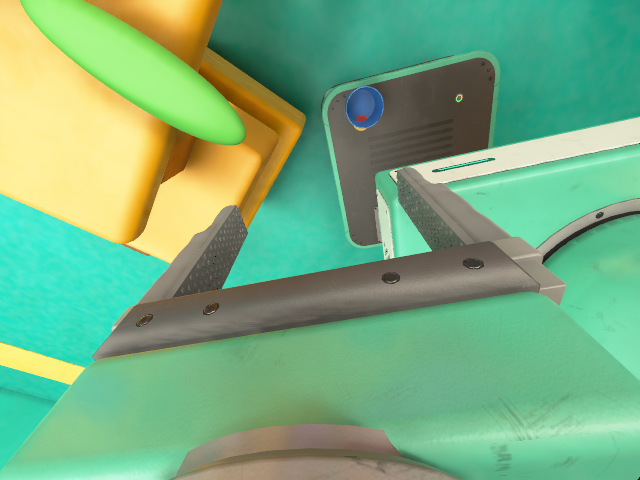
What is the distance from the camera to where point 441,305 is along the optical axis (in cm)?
5.8

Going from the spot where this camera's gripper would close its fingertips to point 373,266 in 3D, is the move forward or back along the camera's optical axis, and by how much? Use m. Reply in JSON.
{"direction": "back", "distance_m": 0.110}

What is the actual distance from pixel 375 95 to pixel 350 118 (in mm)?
82

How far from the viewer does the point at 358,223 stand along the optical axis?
88.0cm

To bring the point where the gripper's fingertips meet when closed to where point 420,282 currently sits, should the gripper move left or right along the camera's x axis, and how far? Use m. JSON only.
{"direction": "right", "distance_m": 0.026}

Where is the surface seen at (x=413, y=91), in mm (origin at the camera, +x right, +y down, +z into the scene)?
(244, -388, 684)

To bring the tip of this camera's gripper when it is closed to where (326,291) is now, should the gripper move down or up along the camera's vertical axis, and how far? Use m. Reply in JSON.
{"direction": "down", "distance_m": 0.039}

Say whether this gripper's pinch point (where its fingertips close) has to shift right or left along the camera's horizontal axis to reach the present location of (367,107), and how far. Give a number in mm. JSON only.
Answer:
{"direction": "right", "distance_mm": 128}

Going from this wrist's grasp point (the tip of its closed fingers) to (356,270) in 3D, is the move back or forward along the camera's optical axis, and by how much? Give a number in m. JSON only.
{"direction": "back", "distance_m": 0.110}

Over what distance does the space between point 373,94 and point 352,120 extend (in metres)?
0.078

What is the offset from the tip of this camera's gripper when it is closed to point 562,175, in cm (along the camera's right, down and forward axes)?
(18.3, -2.3, 1.2)

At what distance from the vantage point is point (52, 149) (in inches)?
9.85

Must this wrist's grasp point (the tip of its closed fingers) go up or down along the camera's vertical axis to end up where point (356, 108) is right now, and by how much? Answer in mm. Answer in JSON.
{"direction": "up", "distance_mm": 324}

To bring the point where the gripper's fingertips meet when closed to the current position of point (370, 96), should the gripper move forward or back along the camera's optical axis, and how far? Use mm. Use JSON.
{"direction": "forward", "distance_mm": 499}

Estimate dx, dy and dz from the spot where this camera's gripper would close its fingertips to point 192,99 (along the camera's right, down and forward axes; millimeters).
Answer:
(-91, -76, 6)

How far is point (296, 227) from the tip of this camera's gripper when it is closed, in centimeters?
99.6

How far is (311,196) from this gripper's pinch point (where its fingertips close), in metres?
0.930

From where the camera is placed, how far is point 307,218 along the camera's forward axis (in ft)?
3.778

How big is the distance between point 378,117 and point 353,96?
10.1cm

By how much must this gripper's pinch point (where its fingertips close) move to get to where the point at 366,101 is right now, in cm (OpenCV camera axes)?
(12.4, -33.8, 50.5)
